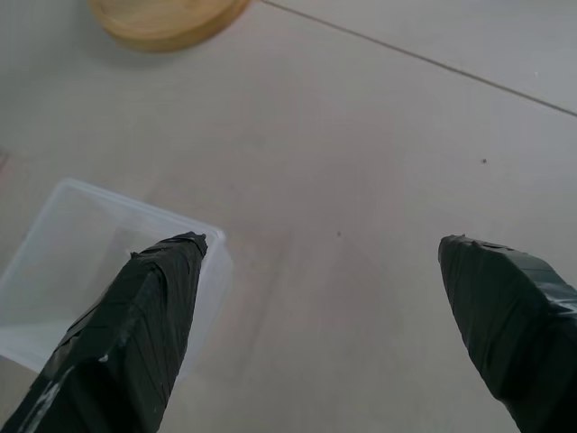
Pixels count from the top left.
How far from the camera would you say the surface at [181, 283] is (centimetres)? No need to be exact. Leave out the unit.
8
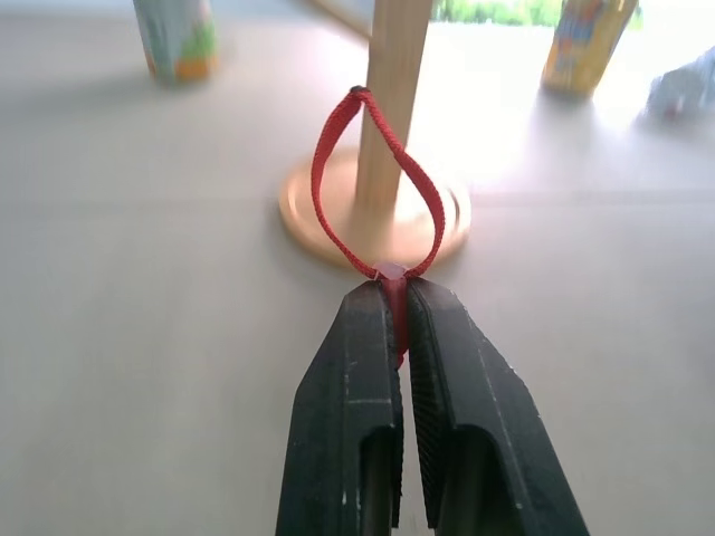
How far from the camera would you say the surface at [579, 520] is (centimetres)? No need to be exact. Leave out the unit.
5
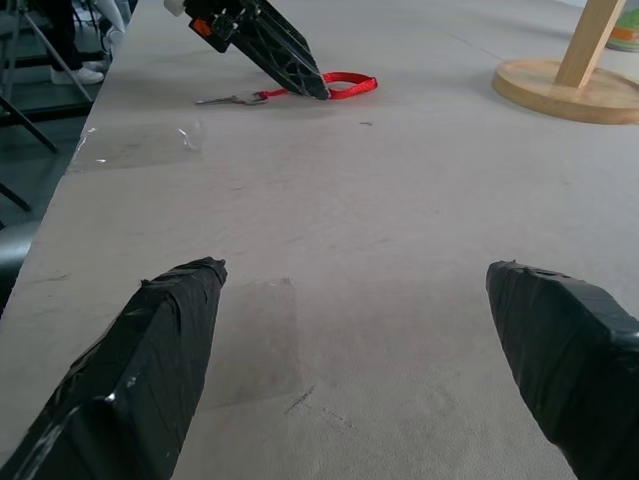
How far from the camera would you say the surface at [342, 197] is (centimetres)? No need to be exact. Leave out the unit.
20
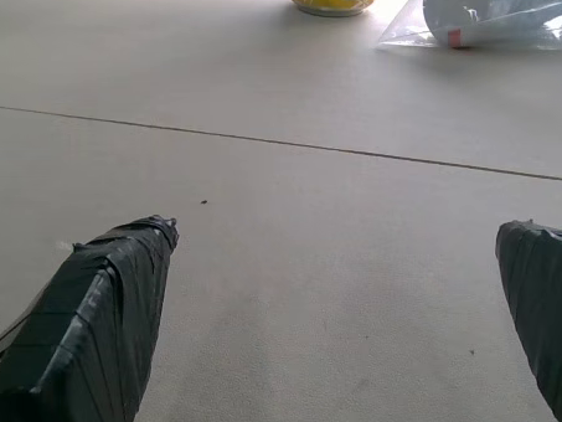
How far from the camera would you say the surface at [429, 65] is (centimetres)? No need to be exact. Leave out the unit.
29
